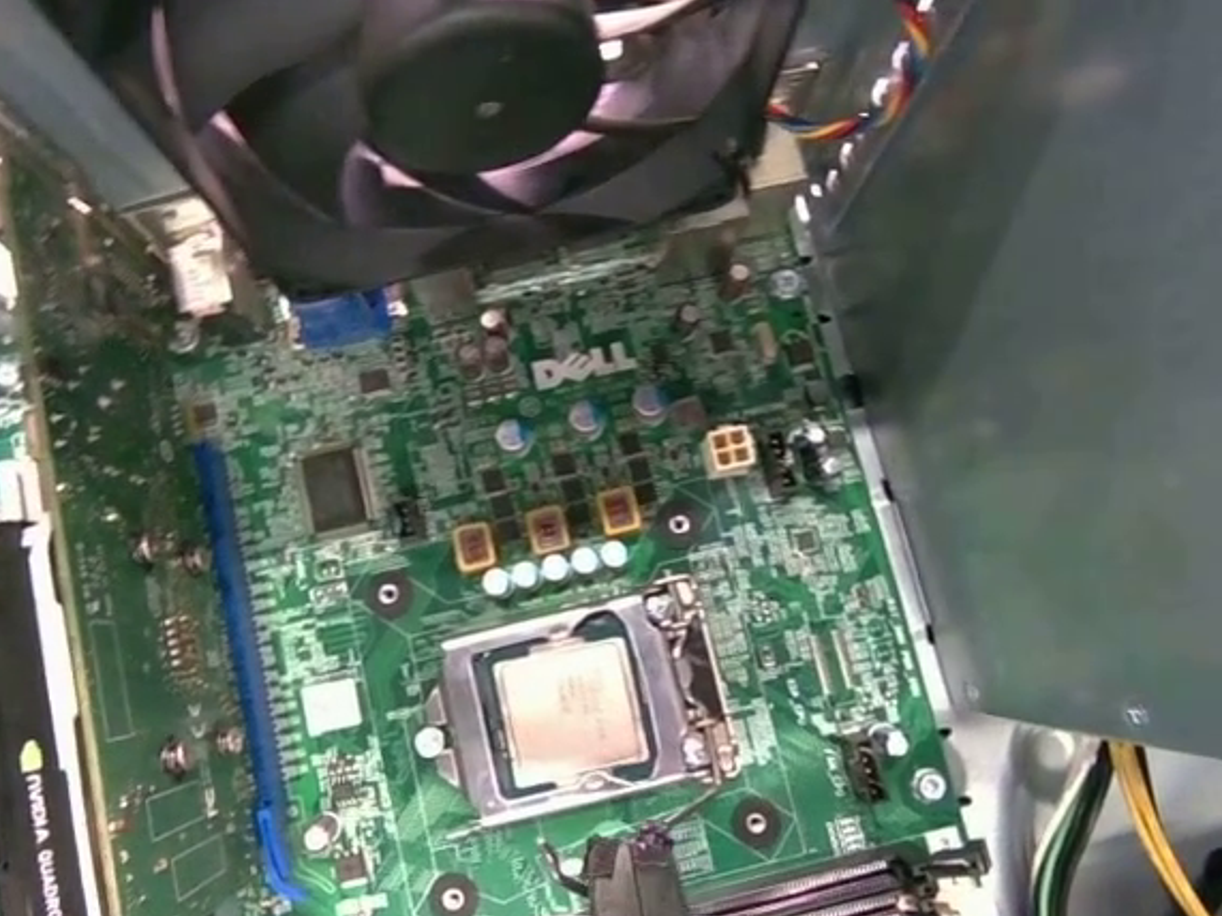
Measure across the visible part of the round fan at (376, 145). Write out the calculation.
True span: about 9.9 cm
Opposite edges: (170, 145), (758, 145)
Span in pixels = 758 - 170 = 588 px
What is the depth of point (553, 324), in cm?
22.4
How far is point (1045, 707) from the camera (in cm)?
17.3
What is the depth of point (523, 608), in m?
0.212
